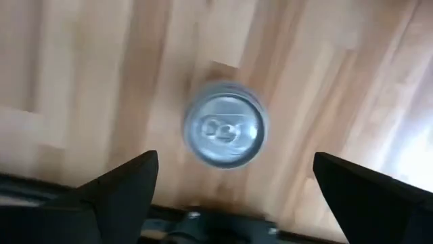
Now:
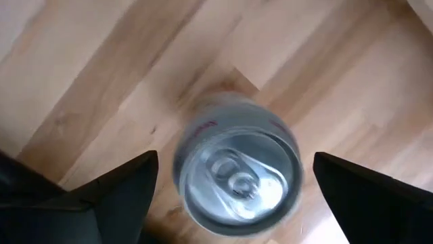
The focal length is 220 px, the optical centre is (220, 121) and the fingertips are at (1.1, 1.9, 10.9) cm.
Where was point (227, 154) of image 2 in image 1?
[207, 118]
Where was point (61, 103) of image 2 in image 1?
[112, 141]
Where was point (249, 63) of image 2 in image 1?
[221, 52]
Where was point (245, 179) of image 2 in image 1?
[226, 127]
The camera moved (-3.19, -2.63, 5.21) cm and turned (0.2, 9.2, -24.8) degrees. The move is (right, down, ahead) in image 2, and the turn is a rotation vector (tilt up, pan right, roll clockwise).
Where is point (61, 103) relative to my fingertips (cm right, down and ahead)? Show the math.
In image 1: (112, 141)
Lens distortion: small
With the camera's turn undone = (112, 141) rotated by (-0.2, -9.2, 24.8) degrees = (67, 84)
Shift in y = 84 − 103 = -19 px
Pixels from centre = 84 − 121 = -37 px
Depth = (focal length × move down − pixels from centre × move ahead) ÷ shift = (220 × (-2.63) − (-37) × 5.21) ÷ (-19) = (-578.6 − (-192.77)) ÷ (-19) = -385.83 ÷ (-19) = 20.3 cm
Right of the camera ≈ -14.9 cm
Down from the camera ≈ -1.7 cm
From the fingertips = (right, down, depth) − fingertips = (-14.9, -1.7, 20.3) − (1.1, 1.9, 10.9) = (-16.0, -3.6, 9.4) cm
Would closing now pinch that exact spot? no
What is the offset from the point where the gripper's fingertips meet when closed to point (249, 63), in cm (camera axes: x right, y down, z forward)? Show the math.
In image 1: (221, 52)
Lens distortion: small
With the camera's turn undone = (221, 52) rotated by (-0.2, -9.2, 24.8) degrees = (215, 52)
Shift in x = 215 − 249 = -34 px
Pixels from centre = 215 − 220 = -5 px
Depth = (focal length × move right − pixels from centre × move ahead) ÷ shift = (220 × (-3.19) − (-5) × 5.21) ÷ (-34) = (-701.8 − (-26.05)) ÷ (-34) = -675.75 ÷ (-34) = 19.9 cm
Right of the camera = (x − centre x) × depth ÷ focal length = (249 − 220) × 19.9 ÷ 220 = 2.6 cm
Down from the camera = (y − centre y) × depth ÷ focal length = (63 − 121) × 19.9 ÷ 220 = -5.2 cm
From the fingertips = (right, down, depth) − fingertips = (2.6, -5.2, 19.9) − (1.1, 1.9, 10.9) = (1.5, -7.1, 9.0) cm
Would closing now pinch that exact spot? no
